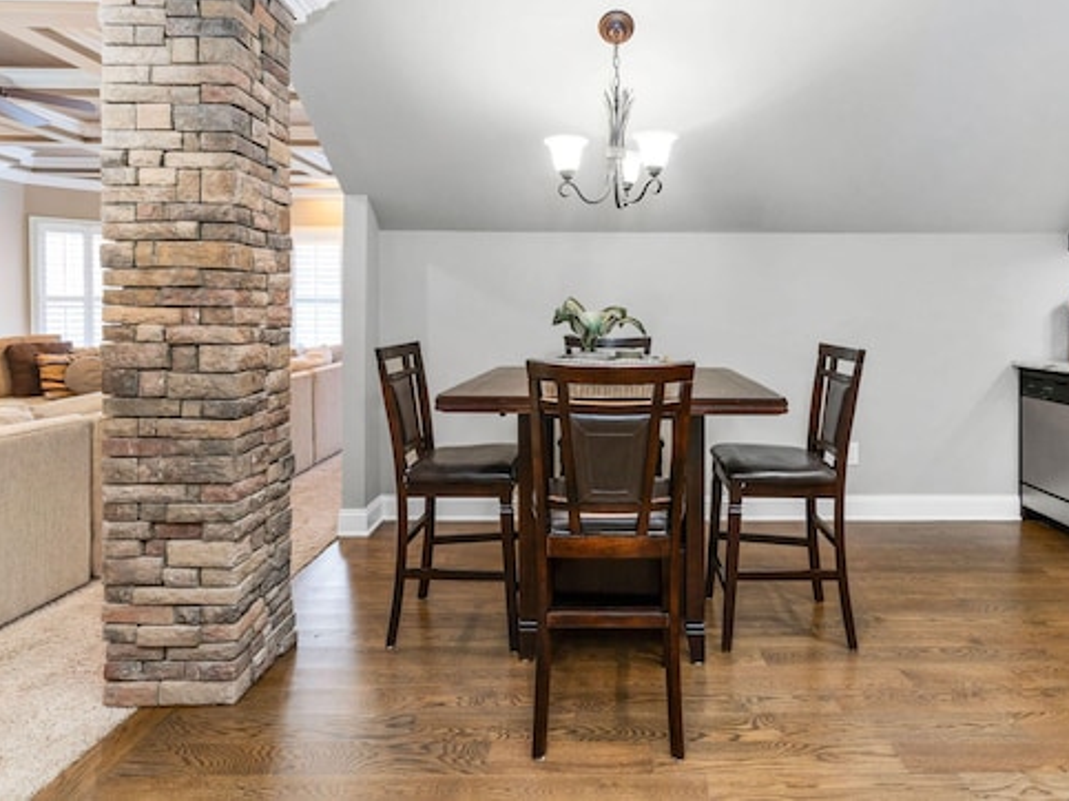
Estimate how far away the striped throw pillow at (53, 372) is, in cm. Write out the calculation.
Endpoints: (56, 353), (56, 398)
Actual size ≈ 33.9 cm
Size in the image = 398 - 353 = 45 px
Focal length ≈ 790 px
Distance from the camera = focal length × actual size / size in the image = 790 × 33.9 / 45 = 595.1 cm
